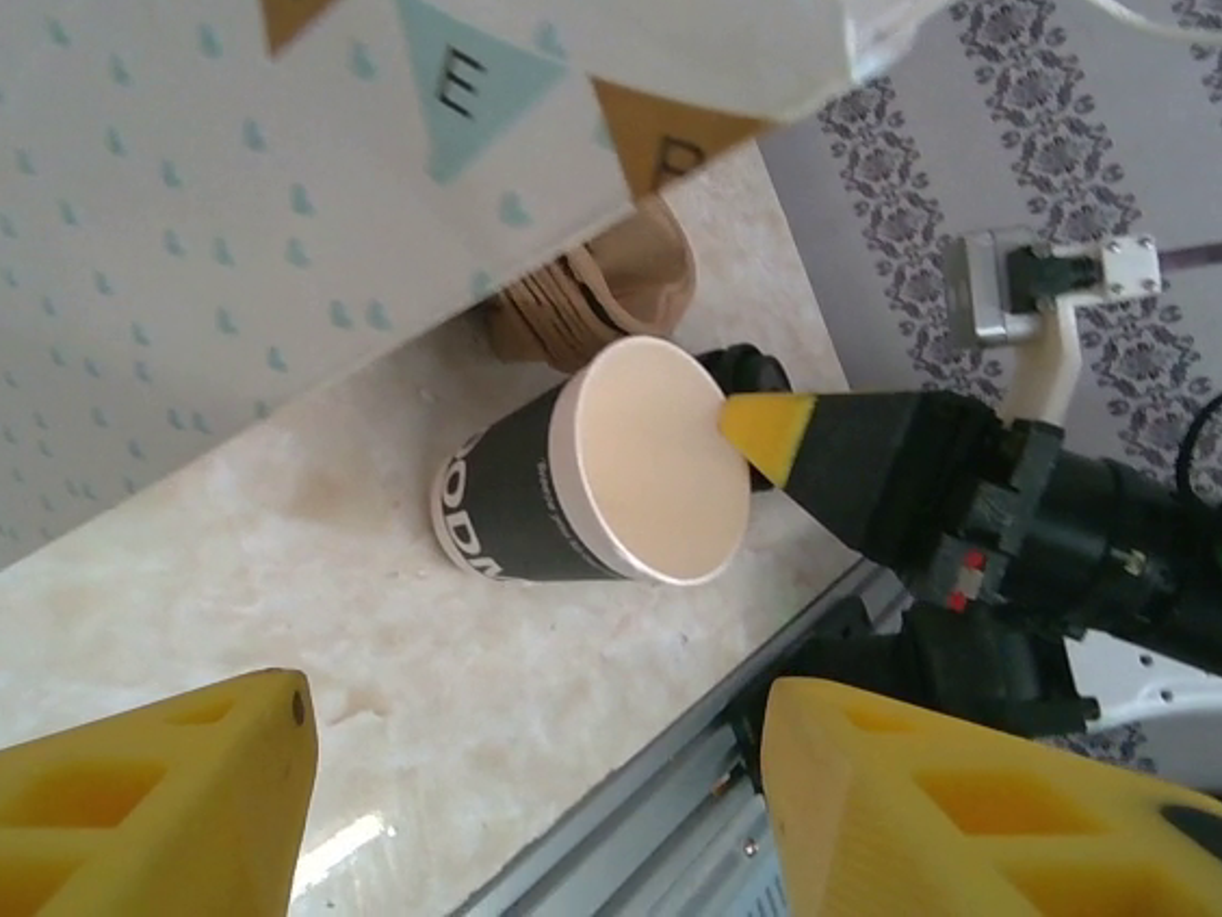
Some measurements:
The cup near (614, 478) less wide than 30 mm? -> No.
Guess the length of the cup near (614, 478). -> Approx. 115 mm.
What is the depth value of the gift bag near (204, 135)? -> Approx. 99 mm.
